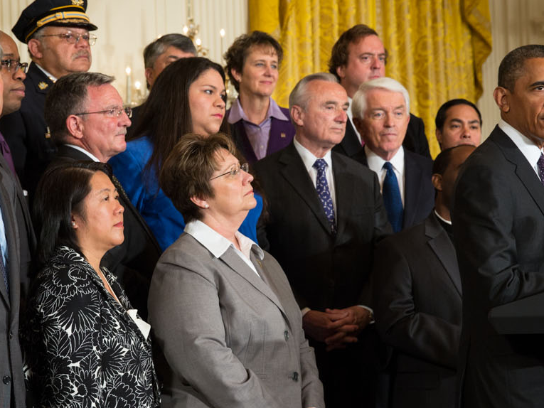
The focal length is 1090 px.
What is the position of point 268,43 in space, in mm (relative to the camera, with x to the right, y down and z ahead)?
(-16, -656, 4492)

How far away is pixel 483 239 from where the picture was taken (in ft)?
9.18

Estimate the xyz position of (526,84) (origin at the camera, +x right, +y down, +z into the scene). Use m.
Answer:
(0.69, -0.32, 2.99)

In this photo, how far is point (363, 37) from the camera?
5033 millimetres

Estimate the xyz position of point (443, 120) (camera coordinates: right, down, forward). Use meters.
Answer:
(0.74, -0.36, 4.78)

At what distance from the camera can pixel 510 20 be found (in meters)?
7.95

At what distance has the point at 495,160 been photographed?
287 cm

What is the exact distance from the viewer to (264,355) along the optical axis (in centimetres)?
299

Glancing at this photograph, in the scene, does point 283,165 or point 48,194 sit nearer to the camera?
point 48,194

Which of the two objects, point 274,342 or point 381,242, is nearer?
point 274,342

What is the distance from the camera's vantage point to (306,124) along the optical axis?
13.3ft

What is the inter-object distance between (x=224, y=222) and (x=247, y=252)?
0.13 meters

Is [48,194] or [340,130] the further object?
[340,130]

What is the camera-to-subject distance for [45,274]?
8.88 feet

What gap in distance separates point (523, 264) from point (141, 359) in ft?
3.35

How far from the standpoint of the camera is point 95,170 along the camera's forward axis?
2.88 metres

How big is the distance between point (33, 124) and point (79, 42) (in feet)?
1.46

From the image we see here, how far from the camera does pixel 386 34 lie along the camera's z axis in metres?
7.37

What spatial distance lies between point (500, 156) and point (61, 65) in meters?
1.85

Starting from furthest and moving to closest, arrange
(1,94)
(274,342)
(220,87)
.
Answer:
(220,87) → (274,342) → (1,94)

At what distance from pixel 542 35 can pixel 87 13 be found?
3.49 m

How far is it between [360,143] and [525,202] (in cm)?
181

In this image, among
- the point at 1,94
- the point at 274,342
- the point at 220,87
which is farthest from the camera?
the point at 220,87
